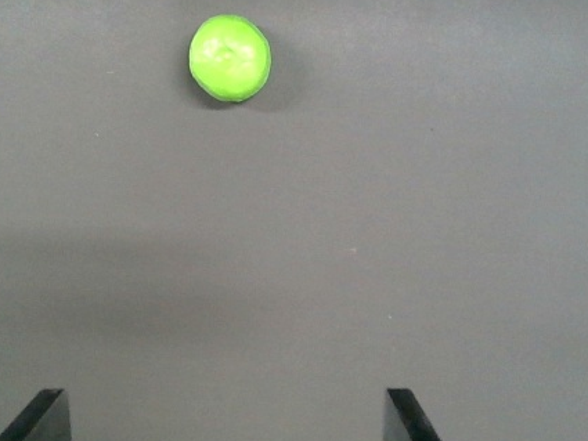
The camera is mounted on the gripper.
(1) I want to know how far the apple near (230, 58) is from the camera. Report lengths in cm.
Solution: I'd estimate 45.9 centimeters.
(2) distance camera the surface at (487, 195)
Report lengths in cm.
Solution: Its depth is about 56.8 centimeters.
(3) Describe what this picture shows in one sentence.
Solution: A shiny, bright green, rounded object sits on a plain grey surface, with two dark gripper fingertips visible at the bottom edge.
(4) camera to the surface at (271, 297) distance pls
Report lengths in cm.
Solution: 58.1 centimeters, roughly.
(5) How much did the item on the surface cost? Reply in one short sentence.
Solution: I can't tell its price from the photo.
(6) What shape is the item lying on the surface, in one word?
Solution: Round
